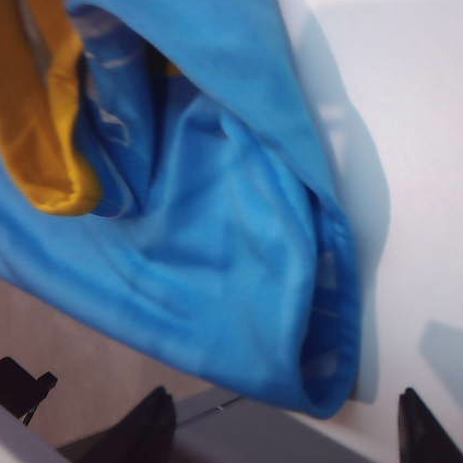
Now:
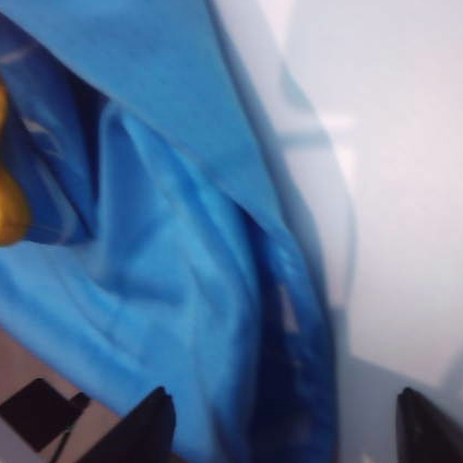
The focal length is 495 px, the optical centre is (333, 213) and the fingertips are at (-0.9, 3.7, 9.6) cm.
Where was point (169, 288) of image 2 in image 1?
[217, 256]
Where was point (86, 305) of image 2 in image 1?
[128, 272]
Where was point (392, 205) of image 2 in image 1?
[416, 195]
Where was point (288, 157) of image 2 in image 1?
[336, 152]
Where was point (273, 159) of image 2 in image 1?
[330, 154]
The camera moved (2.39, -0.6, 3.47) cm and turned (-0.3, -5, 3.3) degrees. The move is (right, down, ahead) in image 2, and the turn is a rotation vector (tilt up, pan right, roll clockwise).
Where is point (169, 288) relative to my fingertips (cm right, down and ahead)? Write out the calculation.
In image 1: (217, 256)
Lens distortion: small
Without the rotation = (217, 256) rotated by (0.3, 5, -3.3) degrees = (264, 258)
Parallax in x = 264 - 169 = 95 px
Pixels from centre = 264 - 333 = -69 px
Depth = (focal length * move right - pixels from centre * move ahead) / parallax = (495 * 2.39 - (-69) * 3.47) / 95 = (1183.05 - (-239.43)) / 95 = 1422.48 / 95 = 15.0 cm
Right of the camera = (x - centre x) * depth / focal length = (169 - 333) * 15.0 / 495 = -5.0 cm
Down from the camera = (y - centre y) * depth / focal length = (288 - 213) * 15.0 / 495 = 2.3 cm
Offset = (right, down, depth) - fingertips = (-5.0, 2.3, 15.0) - (-0.9, 3.7, 9.6) = (-4.1, -1.4, 5.4) cm
If I closed now, would that point be between the fingertips? no
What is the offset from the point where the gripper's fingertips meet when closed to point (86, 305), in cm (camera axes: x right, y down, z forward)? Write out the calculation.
In image 1: (128, 272)
Lens distortion: small
Without the rotation = (128, 272) rotated by (0.3, 5, -3.3) degrees = (181, 278)
Parallax in x = 181 - 86 = 95 px
Pixels from centre = 181 - 333 = -152 px
Depth = (focal length * move right - pixels from centre * move ahead) / parallax = (495 * 2.39 - (-152) * 3.47) / 95 = (1183.05 - (-527.44)) / 95 = 1710.49 / 95 = 18.0 cm
Right of the camera = (x - centre x) * depth / focal length = (86 - 333) * 18.0 / 495 = -9.0 cm
Down from the camera = (y - centre y) * depth / focal length = (305 - 213) * 18.0 / 495 = 3.3 cm
Offset = (right, down, depth) - fingertips = (-9.0, 3.3, 18.0) - (-0.9, 3.7, 9.6) = (-8.1, -0.4, 8.4) cm
If I closed now, would that point be between the fingertips? no
